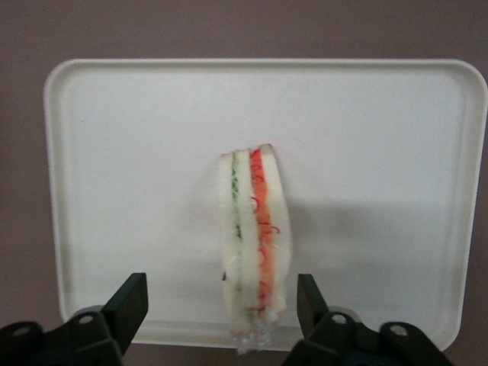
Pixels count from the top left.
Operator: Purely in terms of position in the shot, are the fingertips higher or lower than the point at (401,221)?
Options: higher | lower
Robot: lower
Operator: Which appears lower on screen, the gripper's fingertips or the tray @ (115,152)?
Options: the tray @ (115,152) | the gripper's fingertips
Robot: the gripper's fingertips
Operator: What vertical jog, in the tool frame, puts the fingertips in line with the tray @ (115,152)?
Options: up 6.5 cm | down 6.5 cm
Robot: up 6.5 cm
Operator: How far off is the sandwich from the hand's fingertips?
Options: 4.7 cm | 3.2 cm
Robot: 4.7 cm
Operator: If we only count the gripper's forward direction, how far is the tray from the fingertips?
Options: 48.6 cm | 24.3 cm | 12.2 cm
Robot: 12.2 cm
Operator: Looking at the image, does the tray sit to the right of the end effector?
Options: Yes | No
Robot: No
